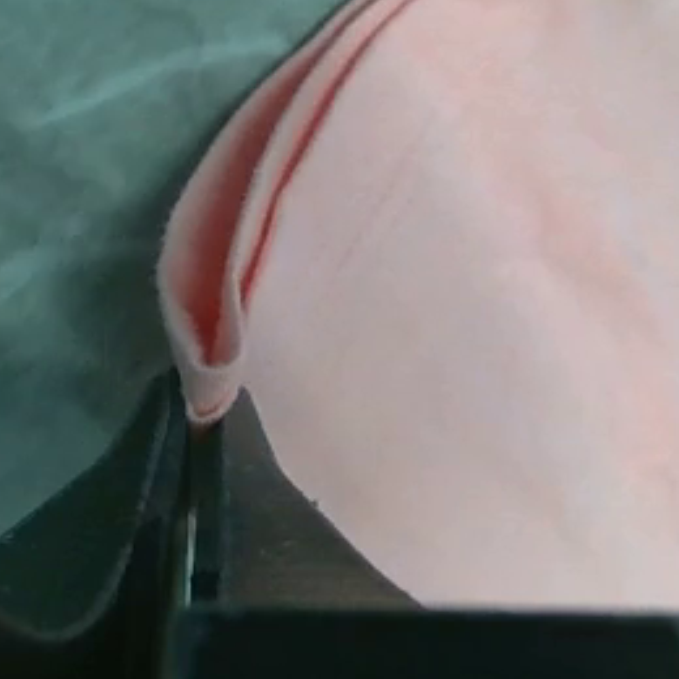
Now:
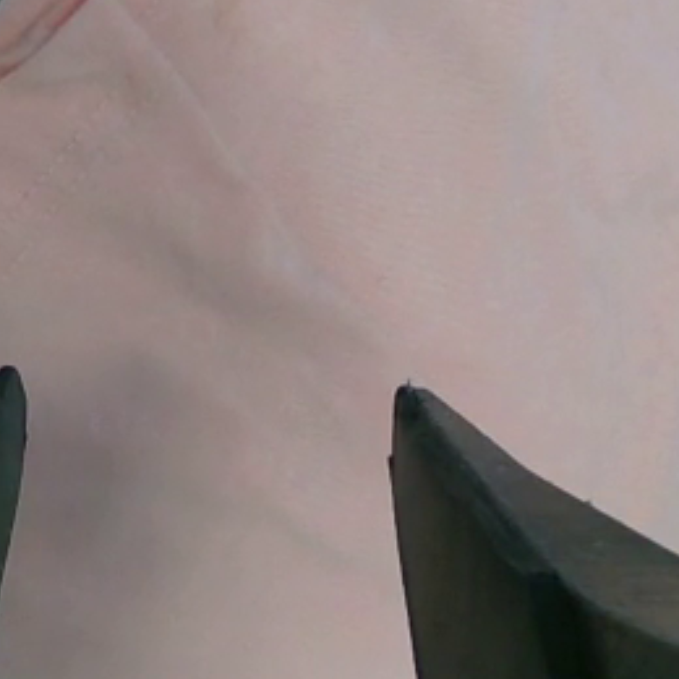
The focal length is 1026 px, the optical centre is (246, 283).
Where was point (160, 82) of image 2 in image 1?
hidden
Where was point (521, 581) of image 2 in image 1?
on the gripper
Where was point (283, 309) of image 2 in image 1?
out of view
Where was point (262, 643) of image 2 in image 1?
out of view
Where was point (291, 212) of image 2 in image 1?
hidden
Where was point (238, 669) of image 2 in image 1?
out of view
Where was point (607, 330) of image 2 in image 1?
out of view
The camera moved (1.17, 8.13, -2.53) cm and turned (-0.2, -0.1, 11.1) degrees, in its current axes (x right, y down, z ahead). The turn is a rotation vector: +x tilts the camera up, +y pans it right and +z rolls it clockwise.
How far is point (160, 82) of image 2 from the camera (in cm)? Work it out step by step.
In image 1: hidden, so can't triangulate
Depth by eye ≈ 20.5 cm
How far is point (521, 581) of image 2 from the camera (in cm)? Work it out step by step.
In image 1: it moves with the camera, so can't triangulate
Depth by eye ≈ 8.1 cm
